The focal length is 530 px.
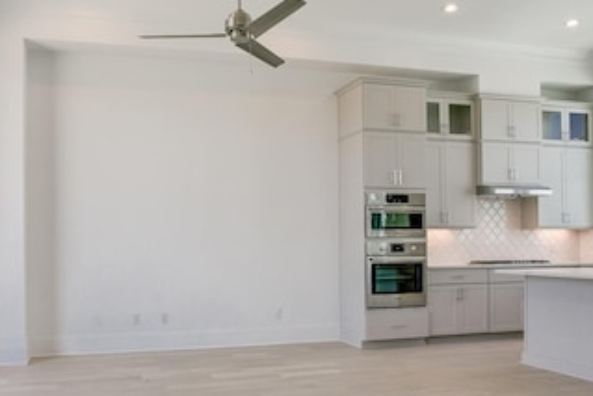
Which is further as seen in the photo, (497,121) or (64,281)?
(497,121)

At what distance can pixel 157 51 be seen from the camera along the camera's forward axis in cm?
553

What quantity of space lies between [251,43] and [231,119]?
103 inches

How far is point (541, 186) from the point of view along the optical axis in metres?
6.88

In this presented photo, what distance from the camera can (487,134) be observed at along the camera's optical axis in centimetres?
671

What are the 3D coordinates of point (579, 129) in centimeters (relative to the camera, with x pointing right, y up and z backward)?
(362, 85, -736)

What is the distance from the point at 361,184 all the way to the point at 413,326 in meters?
1.69

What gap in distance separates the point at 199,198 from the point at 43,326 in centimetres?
214

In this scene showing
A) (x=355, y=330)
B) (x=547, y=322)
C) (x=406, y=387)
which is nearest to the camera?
(x=406, y=387)

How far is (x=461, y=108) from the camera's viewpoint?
6.90 metres

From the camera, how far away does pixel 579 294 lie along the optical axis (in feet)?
15.3

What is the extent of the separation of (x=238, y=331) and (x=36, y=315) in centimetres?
217

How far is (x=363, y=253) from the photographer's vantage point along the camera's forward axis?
5.93m

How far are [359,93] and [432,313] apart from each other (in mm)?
2625

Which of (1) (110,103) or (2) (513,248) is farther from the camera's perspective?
(2) (513,248)

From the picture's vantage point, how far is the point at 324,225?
6387 mm

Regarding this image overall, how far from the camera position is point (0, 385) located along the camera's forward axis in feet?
12.9

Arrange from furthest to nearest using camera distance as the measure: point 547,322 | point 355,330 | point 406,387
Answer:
point 355,330 > point 547,322 > point 406,387

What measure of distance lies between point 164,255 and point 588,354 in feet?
13.4

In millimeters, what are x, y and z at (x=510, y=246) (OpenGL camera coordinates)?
(2742, -661, -7141)

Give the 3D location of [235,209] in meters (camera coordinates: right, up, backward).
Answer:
(-0.72, -0.14, -6.01)

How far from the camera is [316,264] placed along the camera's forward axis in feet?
20.6
